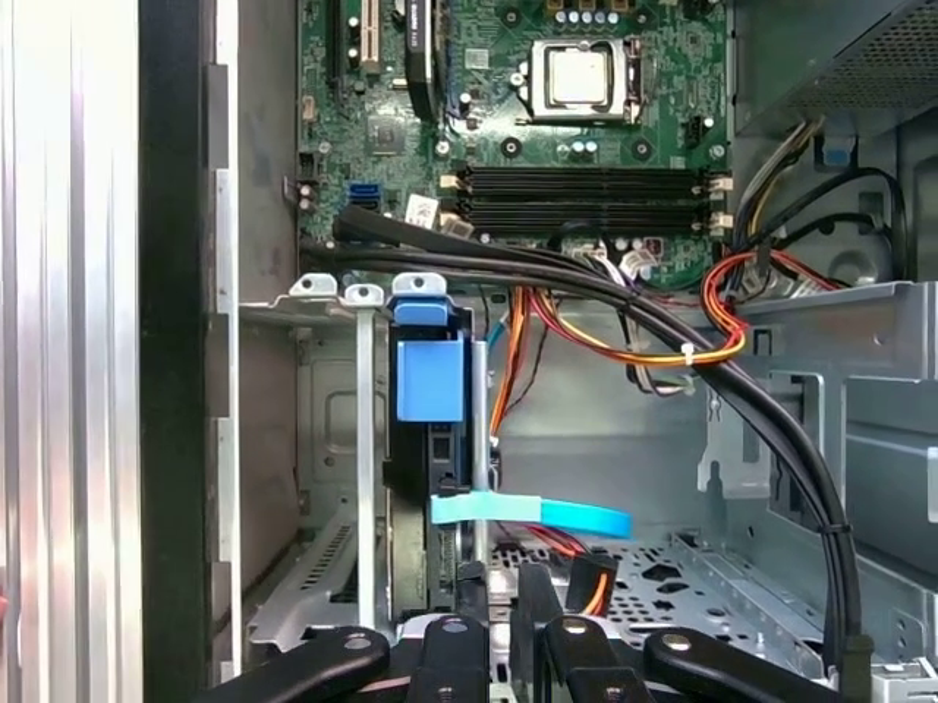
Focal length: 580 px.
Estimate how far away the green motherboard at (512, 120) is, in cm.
33.1
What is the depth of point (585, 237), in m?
0.321
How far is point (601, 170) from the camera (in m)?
0.323
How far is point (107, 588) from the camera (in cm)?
34.4
